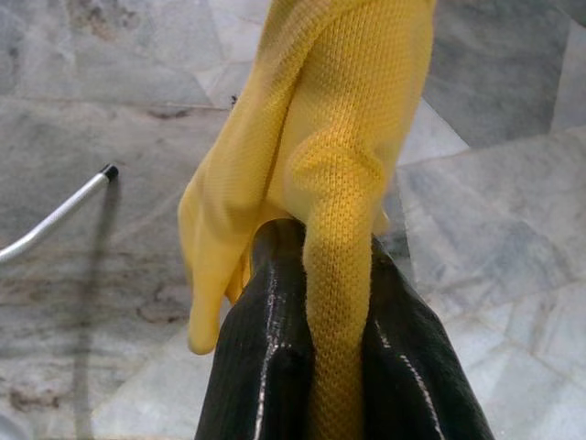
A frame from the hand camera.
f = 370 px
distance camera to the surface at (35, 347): 0.626m
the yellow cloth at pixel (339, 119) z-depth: 0.067m
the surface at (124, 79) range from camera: 0.763m
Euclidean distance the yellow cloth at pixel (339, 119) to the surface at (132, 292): 0.680m
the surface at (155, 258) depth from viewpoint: 0.676m
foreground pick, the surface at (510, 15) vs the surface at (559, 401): the surface at (559, 401)
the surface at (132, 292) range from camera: 0.659m
